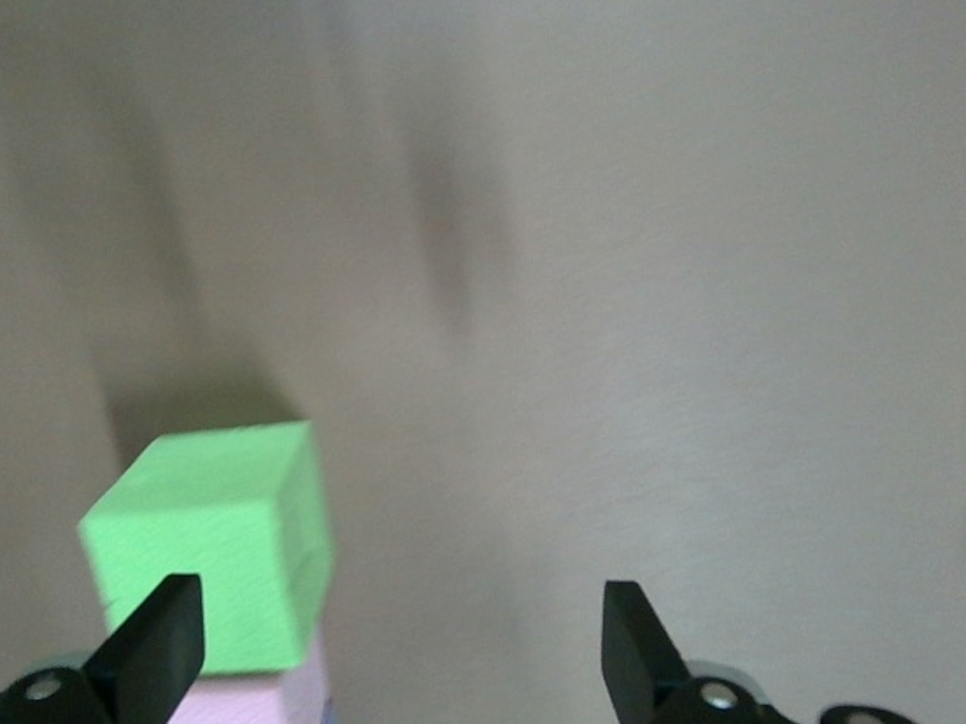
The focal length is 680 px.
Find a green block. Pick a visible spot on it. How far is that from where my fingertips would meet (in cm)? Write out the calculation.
Where the fingertips would meet: pixel (404, 614), depth ≈ 16.4 cm
Green block: pixel (221, 503), depth ≈ 20.3 cm
Forward = object depth − fingertip depth = 20.3 − 16.4 = 3.9 cm
Right of the fingertips ≈ -5.7 cm
Down from the fingertips ≈ -1.9 cm
Straight-line distance = √(forward² + right² + down²) = √(3.9² + (-5.7)² + (-1.9)²) = 7.2 cm
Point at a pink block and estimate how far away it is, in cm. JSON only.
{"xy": [244, 723], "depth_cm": 22.1}
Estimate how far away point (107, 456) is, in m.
0.26
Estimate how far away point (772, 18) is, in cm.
21.2
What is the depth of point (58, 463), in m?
0.26
